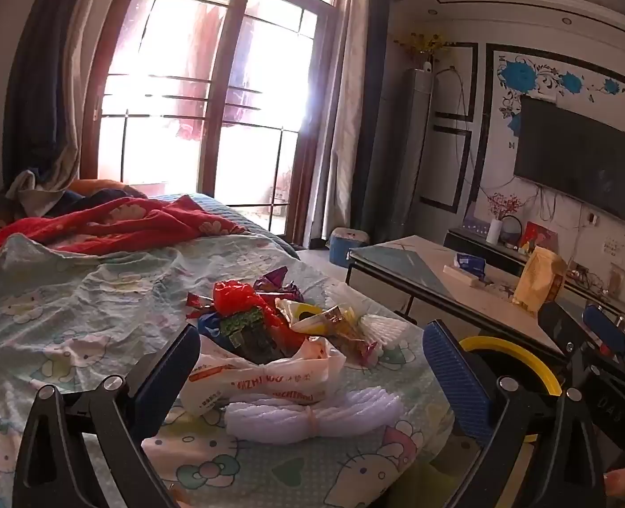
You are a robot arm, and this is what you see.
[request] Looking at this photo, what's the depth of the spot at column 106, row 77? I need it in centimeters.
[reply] 97
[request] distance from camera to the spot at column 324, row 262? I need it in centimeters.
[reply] 219
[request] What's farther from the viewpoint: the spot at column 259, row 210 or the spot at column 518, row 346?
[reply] spot at column 259, row 210
